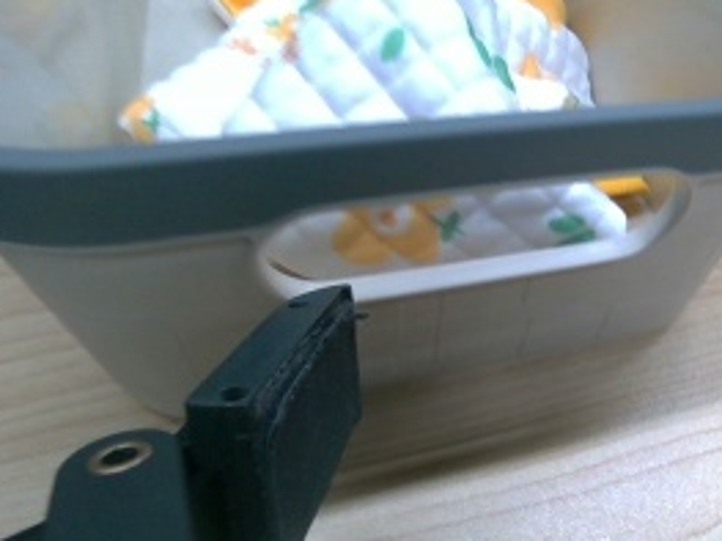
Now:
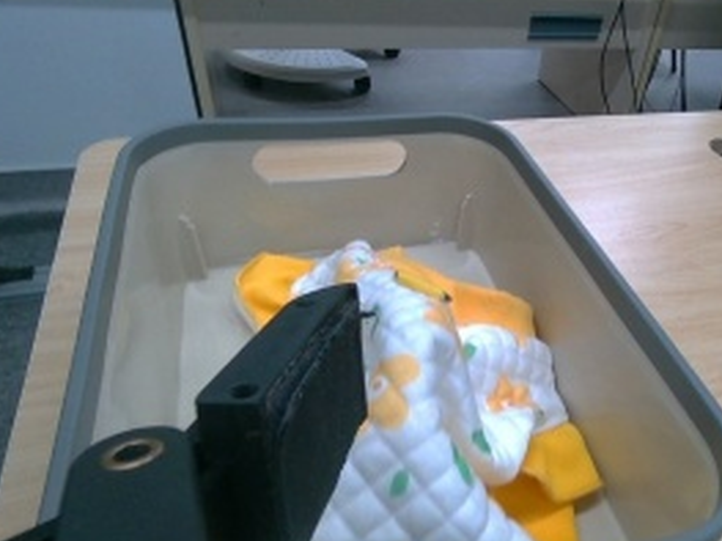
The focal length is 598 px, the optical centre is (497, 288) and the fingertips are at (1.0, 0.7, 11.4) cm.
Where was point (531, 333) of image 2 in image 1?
[564, 24]
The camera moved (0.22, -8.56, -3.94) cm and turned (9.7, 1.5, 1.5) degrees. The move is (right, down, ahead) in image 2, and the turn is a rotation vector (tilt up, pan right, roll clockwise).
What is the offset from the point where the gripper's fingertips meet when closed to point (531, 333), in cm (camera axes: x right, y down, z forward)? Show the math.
Same point in image 1: (564, 24)
Lens distortion: small
With the camera's turn undone = (564, 24) rotated by (-9.7, -1.5, -1.5) degrees = (540, 137)
Disparity in y = 137 − 333 = -196 px
Pixels from centre = 137 − 288 = -151 px
Depth = (focal length × move down − pixels from centre × move ahead) ÷ disparity = (598 × (-8.56) − (-151) × (-3.94)) ÷ (-196) = (-5118.88 − 594.94) ÷ (-196) = -5713.82 ÷ (-196) = 29.2 cm
Right of the camera = (x − centre x) × depth ÷ focal length = (531 − 497) × 29.2 ÷ 598 = 1.7 cm
Down from the camera = (y − centre y) × depth ÷ focal length = (333 − 288) × 29.2 ÷ 598 = 2.2 cm
Offset = (right, down, depth) − fingertips = (1.7, 2.2, 29.2) − (1.0, 0.7, 11.4) = (0.7, 1.5, 17.8) cm
Would the fingertips close on that exact spot? no
